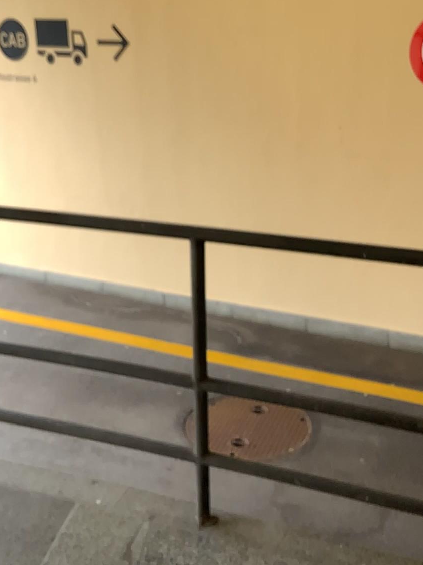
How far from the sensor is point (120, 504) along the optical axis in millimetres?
2571

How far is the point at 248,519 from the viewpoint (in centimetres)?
260

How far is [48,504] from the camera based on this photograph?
8.37 feet

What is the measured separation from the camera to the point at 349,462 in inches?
170

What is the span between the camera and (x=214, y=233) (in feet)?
7.01

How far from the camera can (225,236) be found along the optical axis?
7.12 feet

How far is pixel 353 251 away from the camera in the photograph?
77.4 inches
